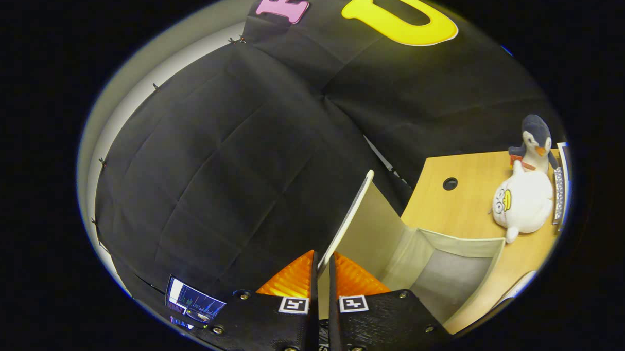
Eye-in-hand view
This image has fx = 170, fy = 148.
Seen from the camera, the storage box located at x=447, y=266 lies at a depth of 257 mm.
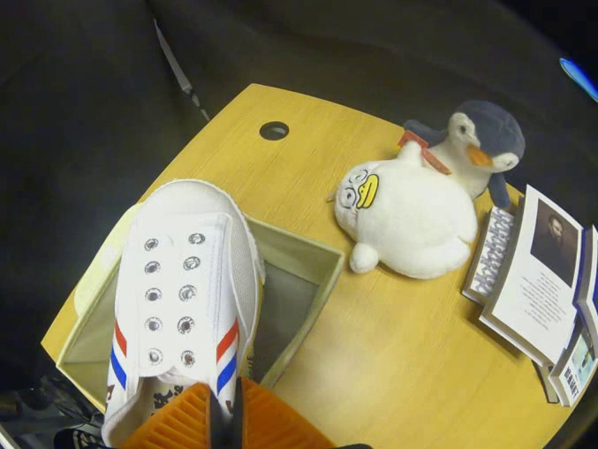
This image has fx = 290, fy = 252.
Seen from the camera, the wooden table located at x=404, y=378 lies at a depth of 327 mm.
